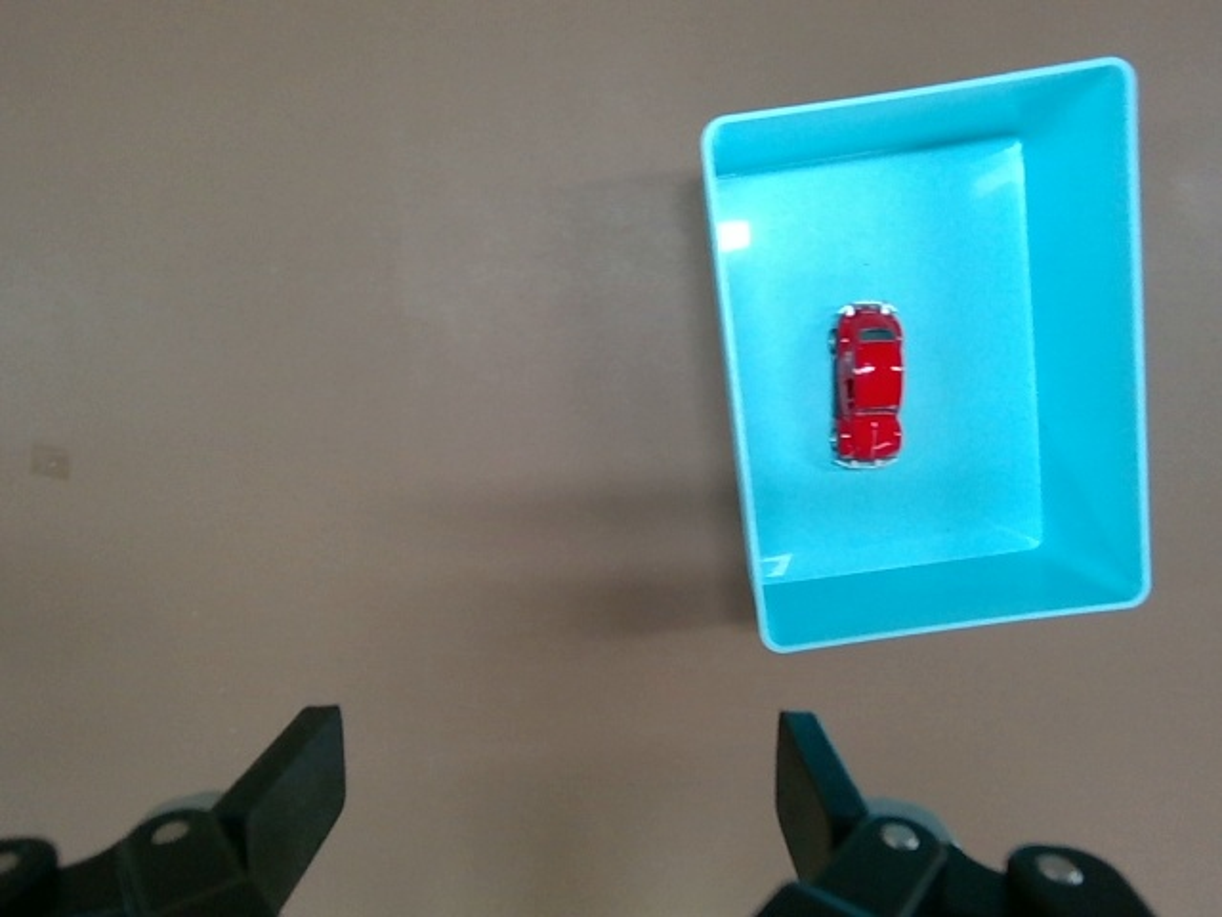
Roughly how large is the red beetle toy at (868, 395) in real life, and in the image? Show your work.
Physical span ≈ 10.9 cm
Edges: (867, 304), (870, 463)
Apparent span = √((870 − 867)² + (463 − 304)²) = 159 px
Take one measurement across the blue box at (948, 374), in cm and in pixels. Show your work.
Physical span ≈ 31.8 cm
Edges: (913, 90), (979, 625)
Apparent span = √((979 − 913)² + (625 − 90)²) = 539 px
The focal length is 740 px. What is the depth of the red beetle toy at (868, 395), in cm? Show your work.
Depth = focal length × physical span ÷ apparent span = 740 × 10.9 ÷ 159 = 50.7 cm
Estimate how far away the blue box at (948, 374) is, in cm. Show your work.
Depth = focal length × physical span ÷ apparent span = 740 × 31.8 ÷ 539 = 43.7 cm
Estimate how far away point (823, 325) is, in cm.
52.6
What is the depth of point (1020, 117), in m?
0.471
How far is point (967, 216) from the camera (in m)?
0.512
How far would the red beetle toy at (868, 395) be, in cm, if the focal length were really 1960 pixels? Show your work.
Depth = focal length × physical span ÷ apparent span = 1960 × 10.9 ÷ 159 = 134.4 cm
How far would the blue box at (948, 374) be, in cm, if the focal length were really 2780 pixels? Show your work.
Depth = focal length × physical span ÷ apparent span = 2780 × 31.8 ÷ 539 = 164.0 cm
